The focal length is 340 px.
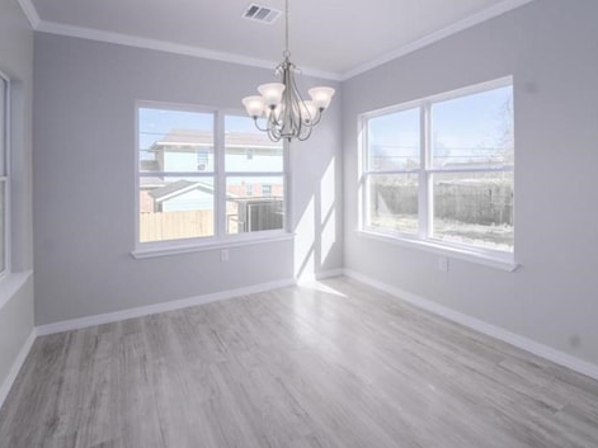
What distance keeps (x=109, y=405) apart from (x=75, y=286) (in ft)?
4.79

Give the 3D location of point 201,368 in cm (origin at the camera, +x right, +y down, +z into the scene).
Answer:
(-72, 105, 245)

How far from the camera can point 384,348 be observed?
2889 millimetres

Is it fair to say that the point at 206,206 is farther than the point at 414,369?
Yes

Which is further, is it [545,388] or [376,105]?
[376,105]

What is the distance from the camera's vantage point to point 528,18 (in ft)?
9.36

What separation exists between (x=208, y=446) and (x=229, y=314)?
5.67 feet

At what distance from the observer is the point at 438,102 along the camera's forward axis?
3742mm

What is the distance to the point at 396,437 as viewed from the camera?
6.29ft

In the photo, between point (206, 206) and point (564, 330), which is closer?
point (564, 330)

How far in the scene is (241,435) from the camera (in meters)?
1.84

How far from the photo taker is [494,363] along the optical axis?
275 cm

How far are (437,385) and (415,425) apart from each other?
1.58ft

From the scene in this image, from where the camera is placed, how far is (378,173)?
4.42 metres

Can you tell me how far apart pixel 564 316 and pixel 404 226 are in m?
1.71

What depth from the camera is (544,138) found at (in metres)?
2.84

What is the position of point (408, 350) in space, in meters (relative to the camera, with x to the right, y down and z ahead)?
(0.84, 1.00, 2.87)

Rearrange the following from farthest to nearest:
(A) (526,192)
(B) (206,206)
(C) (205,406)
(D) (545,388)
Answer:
(B) (206,206) → (A) (526,192) → (D) (545,388) → (C) (205,406)

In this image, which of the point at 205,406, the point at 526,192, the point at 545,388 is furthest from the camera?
the point at 526,192

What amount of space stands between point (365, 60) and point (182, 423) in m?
4.10

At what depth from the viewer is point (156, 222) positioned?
3.49 meters

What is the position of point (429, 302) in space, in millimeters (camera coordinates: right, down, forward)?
(1328, 814, 3780)

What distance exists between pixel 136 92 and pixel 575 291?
4028 millimetres
